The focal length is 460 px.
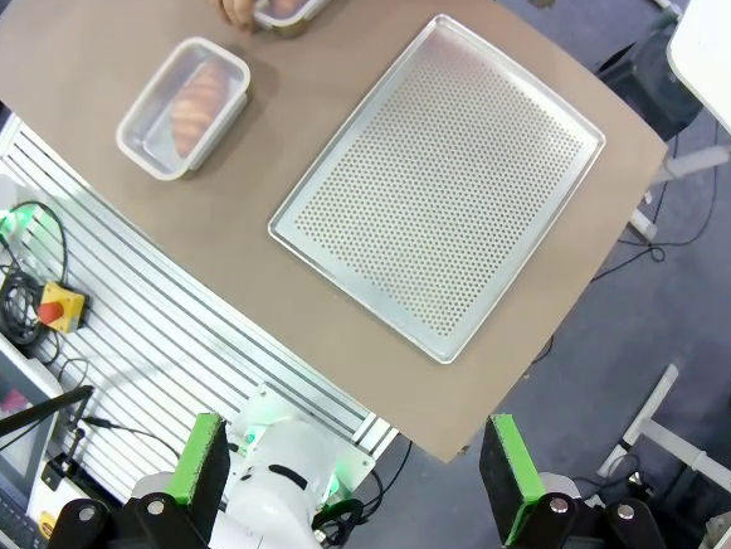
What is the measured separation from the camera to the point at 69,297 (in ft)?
2.310

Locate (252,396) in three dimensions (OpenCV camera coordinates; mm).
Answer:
(-195, 208, 750)

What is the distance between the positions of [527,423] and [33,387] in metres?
1.492

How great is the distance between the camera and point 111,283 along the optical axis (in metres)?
0.755

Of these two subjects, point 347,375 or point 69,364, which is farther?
point 69,364

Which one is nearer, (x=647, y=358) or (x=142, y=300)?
(x=142, y=300)

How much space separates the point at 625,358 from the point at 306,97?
146.9 cm

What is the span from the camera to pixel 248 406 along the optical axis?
74.0 centimetres

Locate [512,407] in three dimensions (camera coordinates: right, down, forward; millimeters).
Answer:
(517, 460, 1496)

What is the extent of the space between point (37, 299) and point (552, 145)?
954 mm

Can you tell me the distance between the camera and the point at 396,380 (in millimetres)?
607

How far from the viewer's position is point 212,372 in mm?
752

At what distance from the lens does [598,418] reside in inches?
58.43

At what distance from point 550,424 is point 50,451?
60.36 inches

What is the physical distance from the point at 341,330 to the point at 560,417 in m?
1.230

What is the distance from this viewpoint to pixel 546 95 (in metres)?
0.594

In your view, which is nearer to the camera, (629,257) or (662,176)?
(662,176)

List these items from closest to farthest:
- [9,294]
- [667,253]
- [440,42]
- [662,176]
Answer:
[440,42]
[9,294]
[662,176]
[667,253]

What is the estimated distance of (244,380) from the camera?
750mm

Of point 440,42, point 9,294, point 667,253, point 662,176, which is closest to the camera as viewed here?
point 440,42

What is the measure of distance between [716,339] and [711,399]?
0.256m

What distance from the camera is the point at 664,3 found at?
4.611 feet

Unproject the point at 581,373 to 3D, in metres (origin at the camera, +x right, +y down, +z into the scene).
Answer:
(0.778, 0.348, 1.486)
